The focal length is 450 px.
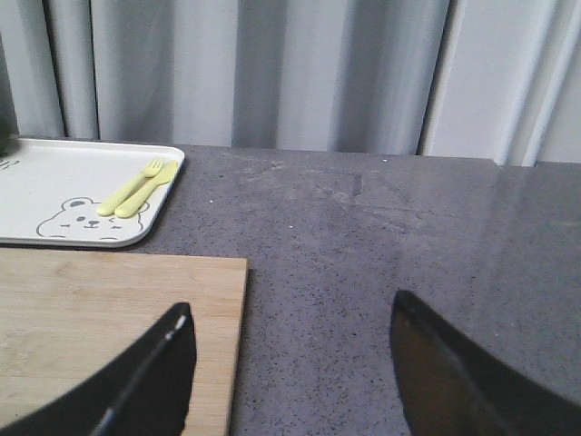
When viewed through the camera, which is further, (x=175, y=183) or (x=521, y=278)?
(x=175, y=183)

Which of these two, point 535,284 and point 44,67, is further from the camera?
point 44,67

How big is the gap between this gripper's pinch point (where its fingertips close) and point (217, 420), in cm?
21.9

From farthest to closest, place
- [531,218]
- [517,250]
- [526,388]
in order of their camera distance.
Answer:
[531,218] > [517,250] > [526,388]

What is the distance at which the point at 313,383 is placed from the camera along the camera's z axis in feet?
1.14

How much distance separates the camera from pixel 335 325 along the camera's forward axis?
15.93 inches

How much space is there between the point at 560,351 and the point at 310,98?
0.50m

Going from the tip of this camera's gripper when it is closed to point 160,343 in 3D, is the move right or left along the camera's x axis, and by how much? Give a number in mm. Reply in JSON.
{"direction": "left", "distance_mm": 29}

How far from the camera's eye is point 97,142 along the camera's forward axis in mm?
727

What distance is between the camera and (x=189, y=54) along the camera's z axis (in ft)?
2.35

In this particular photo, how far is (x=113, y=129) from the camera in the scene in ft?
2.49

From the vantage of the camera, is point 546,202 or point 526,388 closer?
point 526,388

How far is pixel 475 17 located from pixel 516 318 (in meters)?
0.44

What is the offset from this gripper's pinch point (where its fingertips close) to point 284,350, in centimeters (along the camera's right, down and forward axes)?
(-0.6, 8.8, 25.9)

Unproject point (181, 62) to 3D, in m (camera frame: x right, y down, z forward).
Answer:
(-0.173, -0.235, 0.728)

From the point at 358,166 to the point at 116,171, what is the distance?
36.5cm

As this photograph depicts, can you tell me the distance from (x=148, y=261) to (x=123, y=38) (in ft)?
1.35

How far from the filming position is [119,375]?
7.9 cm

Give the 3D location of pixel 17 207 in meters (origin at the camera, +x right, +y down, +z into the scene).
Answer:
(-0.324, 0.000, 0.542)

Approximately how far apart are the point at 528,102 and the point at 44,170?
2.380 ft

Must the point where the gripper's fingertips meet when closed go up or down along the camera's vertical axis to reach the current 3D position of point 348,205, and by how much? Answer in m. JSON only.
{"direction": "up", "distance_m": 0.034}

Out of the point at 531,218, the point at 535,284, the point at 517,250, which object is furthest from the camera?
the point at 531,218

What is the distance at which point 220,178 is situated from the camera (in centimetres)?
65.0

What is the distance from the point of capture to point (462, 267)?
1.619 ft

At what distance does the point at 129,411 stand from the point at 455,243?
516 millimetres

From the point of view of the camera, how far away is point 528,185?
68.5cm

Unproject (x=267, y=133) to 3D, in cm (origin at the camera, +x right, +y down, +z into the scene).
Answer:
(-3.5, -12.9, 77.2)
